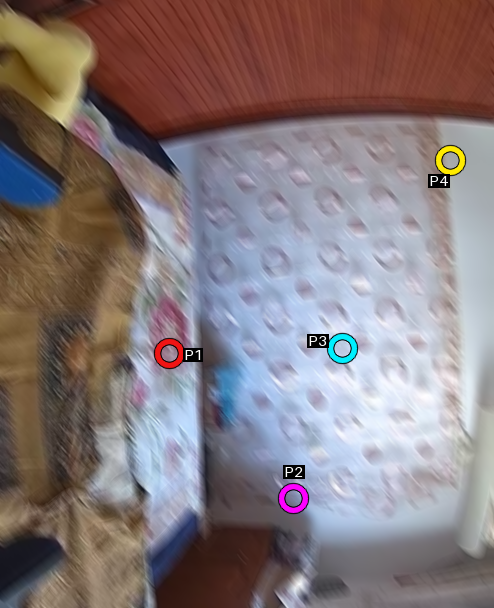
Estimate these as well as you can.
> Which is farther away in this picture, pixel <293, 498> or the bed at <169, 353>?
Pixel <293, 498>.
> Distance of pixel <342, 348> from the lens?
1.97 metres.
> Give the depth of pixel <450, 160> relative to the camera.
1.96 metres.
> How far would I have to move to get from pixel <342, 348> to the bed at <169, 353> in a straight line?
1.04 metres.
